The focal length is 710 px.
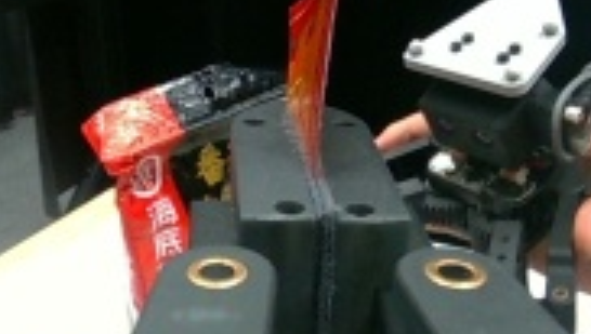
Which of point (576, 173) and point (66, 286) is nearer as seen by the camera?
point (576, 173)

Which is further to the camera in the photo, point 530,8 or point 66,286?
point 66,286

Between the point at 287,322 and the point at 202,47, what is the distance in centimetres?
143.1

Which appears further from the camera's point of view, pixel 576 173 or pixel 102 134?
pixel 102 134

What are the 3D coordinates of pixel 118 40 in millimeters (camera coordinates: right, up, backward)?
(-395, 281, -1558)

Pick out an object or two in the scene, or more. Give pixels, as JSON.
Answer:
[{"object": "thin strip", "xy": [313, 14]}]

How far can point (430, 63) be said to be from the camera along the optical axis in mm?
286

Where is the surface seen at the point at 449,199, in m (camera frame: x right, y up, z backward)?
(0.065, -0.014, -0.304)

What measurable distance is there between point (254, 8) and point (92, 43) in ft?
1.31

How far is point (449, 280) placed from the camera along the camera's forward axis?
0.08 meters

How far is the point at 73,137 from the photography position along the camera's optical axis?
1.64 m

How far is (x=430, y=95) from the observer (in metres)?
0.30

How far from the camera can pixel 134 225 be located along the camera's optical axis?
15.69 inches

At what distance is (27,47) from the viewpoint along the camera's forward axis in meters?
1.52

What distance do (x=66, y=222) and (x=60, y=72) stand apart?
3.098 ft

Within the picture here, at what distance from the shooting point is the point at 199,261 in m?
0.08

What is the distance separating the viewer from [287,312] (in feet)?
0.29

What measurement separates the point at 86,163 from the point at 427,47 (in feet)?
4.92
